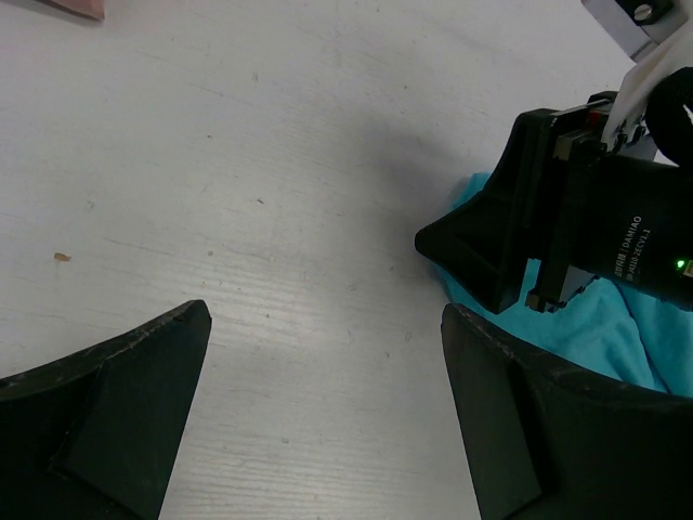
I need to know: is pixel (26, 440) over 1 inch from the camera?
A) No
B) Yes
B
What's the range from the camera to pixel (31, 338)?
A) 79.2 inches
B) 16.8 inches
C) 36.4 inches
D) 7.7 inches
D
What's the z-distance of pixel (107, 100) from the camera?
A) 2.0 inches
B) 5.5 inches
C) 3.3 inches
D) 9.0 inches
D
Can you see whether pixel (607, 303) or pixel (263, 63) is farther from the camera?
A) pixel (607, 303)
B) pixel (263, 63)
A
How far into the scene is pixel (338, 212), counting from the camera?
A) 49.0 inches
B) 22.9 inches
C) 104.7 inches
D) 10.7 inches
D
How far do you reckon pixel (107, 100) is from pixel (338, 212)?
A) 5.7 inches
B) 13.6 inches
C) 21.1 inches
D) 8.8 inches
A
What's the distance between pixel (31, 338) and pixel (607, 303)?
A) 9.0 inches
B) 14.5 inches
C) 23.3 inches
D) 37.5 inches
B
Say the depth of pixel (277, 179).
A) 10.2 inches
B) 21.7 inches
A
